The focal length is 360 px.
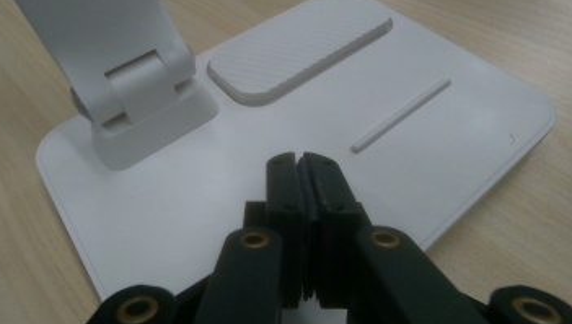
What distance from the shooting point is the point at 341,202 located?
0.252ft

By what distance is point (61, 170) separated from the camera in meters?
0.123

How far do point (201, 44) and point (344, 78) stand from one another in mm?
90

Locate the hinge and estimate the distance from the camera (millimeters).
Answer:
[134,95], 112 millimeters

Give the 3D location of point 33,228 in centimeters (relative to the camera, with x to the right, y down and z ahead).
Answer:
(-9.6, 2.5, 12.8)

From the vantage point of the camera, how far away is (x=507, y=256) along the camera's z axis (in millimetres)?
119

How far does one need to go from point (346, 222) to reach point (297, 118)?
0.070 meters

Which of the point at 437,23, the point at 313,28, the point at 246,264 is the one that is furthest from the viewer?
the point at 437,23

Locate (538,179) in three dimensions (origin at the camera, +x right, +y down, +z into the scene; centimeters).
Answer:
(9.4, 0.7, 13.7)

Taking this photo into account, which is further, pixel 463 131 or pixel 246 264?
pixel 463 131

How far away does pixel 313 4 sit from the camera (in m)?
0.175

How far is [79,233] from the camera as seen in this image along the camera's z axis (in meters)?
0.110

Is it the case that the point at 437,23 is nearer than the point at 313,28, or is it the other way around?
the point at 313,28

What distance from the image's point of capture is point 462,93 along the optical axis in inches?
5.64

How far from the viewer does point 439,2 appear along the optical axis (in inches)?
8.35

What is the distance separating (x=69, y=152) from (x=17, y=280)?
0.048 metres

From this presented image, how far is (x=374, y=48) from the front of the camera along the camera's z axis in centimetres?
15.9

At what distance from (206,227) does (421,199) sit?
0.069 m
